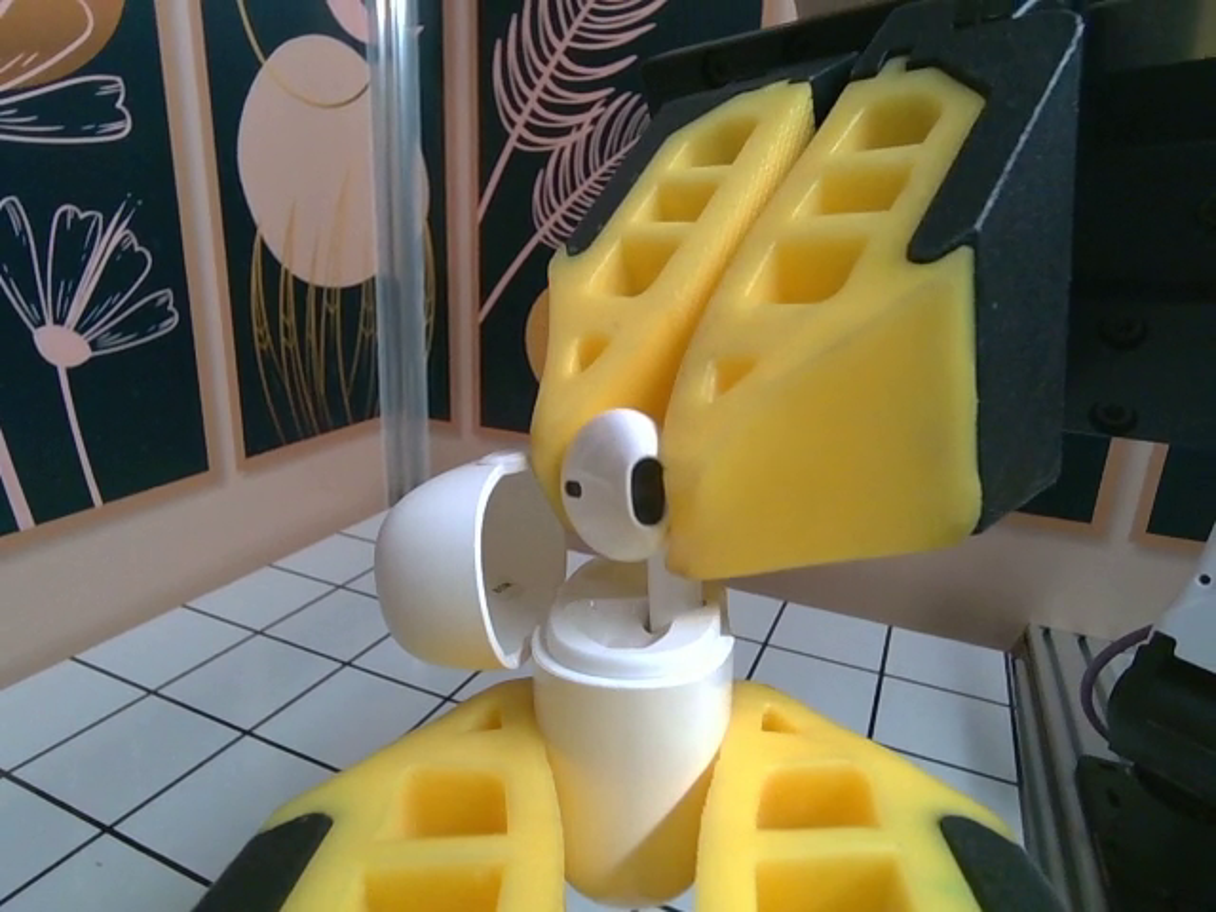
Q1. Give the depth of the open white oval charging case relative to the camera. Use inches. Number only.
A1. 2.7

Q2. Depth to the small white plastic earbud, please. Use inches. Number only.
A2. 3.0

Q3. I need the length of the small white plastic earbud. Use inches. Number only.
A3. 0.6

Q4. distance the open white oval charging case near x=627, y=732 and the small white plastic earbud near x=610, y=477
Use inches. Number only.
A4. 1.0

